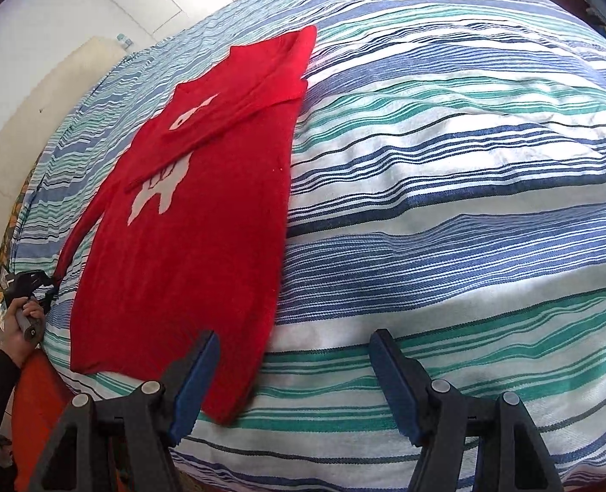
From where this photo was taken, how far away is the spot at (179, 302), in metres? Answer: 0.188
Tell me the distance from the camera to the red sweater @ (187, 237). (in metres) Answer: 0.215
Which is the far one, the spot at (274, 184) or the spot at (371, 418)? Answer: spot at (274, 184)
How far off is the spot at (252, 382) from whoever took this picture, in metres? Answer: 0.145
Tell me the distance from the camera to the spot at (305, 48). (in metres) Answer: 0.278
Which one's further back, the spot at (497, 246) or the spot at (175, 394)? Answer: spot at (497, 246)
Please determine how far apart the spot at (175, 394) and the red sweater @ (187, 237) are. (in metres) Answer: 0.168
